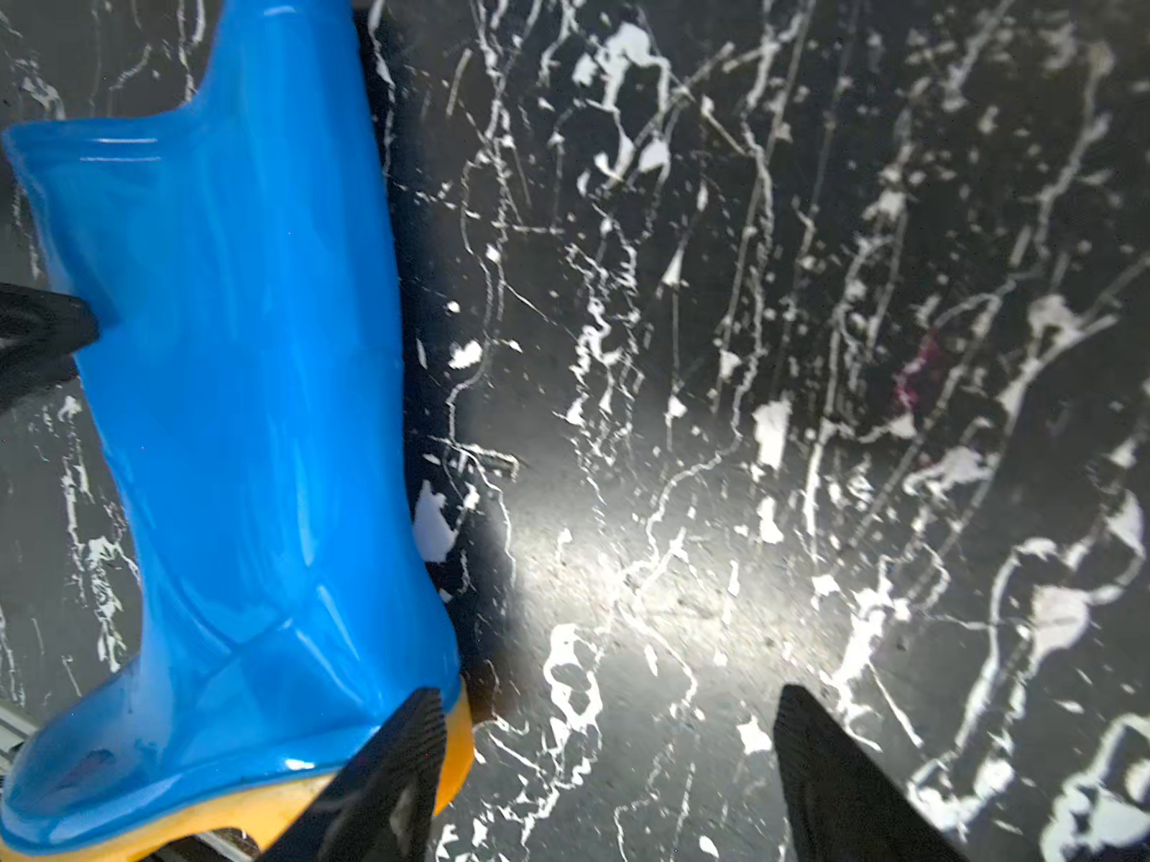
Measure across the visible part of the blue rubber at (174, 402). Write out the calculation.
Actual size ≈ 24.7 cm
Endpoints: (130, 119), (236, 790)
Size in pixels = sqrt((236 - 130)^2 + (790 - 119)^2) = 679 px
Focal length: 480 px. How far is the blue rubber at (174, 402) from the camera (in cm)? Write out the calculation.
Depth = focal length * actual size / size in pixels = 480 * 24.7 / 679 = 17.5 cm
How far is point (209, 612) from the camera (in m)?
0.200
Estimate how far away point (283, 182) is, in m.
0.158
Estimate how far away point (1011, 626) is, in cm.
14.3
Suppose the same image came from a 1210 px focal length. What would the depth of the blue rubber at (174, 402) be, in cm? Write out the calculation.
Depth = focal length * actual size / size in pixels = 1210 * 24.7 / 679 = 44.0 cm
